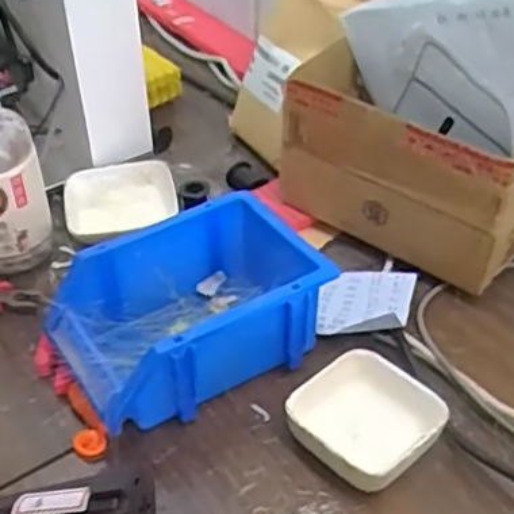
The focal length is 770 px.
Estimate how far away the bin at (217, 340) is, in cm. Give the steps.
Opposite edges: (78, 384), (329, 259)
Actual size ≈ 20.4 cm
Size in pixels = sqrt((329 - 78)^2 + (384 - 259)^2) = 280 px
Depth = focal length * actual size / size in pixels = 770 * 20.4 / 280 = 56.1 cm
